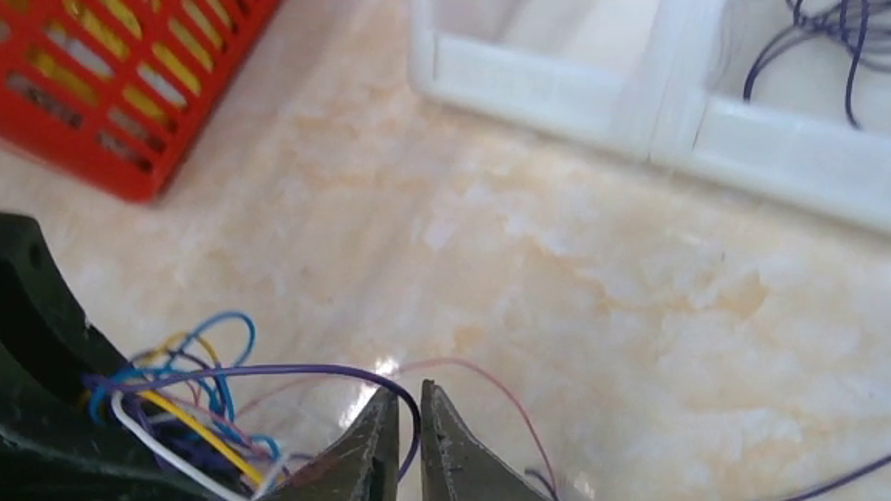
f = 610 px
Prompt: After turning this image 90 degrees to the left, is the red basket at pixel x=101, y=48 in the top or bottom half?
A: top
B: bottom
Response: B

Prompt: Tapping the white compartmented plastic tray at pixel x=616, y=45 on its right edge sends it which way, away from the centre or toward the centre of the image?
A: away from the centre
B: toward the centre
Response: B

